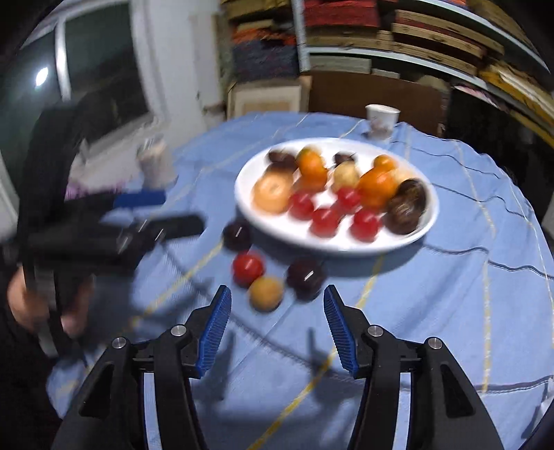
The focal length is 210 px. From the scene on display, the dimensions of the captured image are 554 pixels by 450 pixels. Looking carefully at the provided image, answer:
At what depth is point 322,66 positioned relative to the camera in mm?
1033

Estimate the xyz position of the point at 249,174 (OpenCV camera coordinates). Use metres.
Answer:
(-0.039, -0.082, 0.277)

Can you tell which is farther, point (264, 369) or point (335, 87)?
point (335, 87)

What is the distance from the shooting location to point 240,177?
0.858ft

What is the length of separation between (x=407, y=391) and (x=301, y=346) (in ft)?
0.312

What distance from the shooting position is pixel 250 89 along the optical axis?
1.269m

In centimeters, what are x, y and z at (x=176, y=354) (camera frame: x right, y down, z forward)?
(-3.6, 4.2, 6.1)

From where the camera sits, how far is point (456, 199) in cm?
25.7

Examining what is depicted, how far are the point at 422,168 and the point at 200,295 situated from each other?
0.428 m

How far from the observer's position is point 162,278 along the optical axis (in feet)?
0.669

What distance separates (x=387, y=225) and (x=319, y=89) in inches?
50.41

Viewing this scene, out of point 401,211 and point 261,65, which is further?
point 261,65

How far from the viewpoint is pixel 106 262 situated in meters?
0.087

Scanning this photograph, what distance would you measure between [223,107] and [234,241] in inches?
65.21

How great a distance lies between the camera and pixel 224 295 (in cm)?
10.8

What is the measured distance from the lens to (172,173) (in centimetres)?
34.8

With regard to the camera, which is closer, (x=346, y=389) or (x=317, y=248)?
(x=346, y=389)

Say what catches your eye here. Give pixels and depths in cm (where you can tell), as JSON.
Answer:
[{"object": "pale jar", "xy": [156, 162], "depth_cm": 31.0}, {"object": "red tomato", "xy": [248, 268], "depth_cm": 18.0}, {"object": "white oval plate", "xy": [346, 242]}, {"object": "yellow-orange fruit", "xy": [266, 294], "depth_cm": 16.3}, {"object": "paper cup", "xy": [381, 119], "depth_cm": 37.6}]
